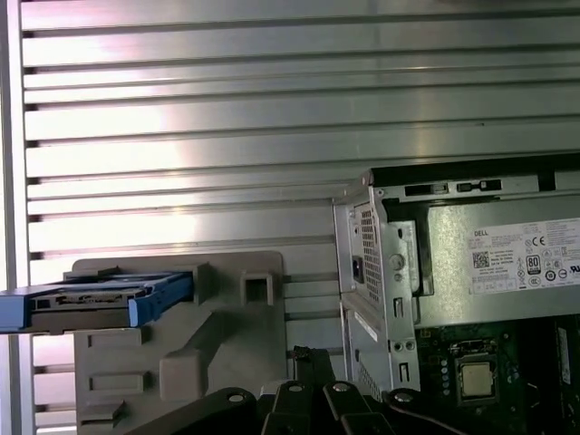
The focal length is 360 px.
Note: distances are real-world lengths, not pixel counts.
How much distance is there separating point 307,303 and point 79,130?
0.306 m

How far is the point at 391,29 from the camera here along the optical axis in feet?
1.285

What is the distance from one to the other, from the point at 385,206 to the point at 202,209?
224 mm

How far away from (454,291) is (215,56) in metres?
0.332

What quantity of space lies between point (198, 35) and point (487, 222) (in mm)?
343

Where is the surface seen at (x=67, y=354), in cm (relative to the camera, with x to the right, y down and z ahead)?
(-23.4, 13.9, 37.2)

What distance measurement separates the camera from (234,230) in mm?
381

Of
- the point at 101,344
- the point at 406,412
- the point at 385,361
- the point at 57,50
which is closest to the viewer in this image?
the point at 406,412

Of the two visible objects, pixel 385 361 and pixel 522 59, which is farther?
pixel 522 59

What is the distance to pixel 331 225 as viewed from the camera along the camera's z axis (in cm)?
38.3

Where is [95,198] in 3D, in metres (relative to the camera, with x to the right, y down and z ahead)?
(-0.208, -0.025, 0.379)

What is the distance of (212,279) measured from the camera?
1.223 ft

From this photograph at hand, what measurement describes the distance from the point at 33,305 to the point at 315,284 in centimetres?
24.6

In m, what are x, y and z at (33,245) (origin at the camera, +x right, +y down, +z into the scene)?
(-0.272, 0.025, 0.376)

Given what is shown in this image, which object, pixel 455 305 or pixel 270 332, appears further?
pixel 270 332

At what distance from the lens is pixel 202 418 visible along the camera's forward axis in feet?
0.298

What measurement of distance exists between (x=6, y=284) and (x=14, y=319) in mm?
203

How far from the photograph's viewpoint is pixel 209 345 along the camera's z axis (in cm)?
29.5

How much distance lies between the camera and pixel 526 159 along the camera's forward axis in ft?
0.712

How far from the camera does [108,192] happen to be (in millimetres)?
380

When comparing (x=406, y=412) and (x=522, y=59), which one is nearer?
(x=406, y=412)

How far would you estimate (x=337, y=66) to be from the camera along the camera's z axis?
38.9cm

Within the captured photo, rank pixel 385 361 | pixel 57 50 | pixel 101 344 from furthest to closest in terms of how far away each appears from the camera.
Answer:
pixel 57 50, pixel 101 344, pixel 385 361
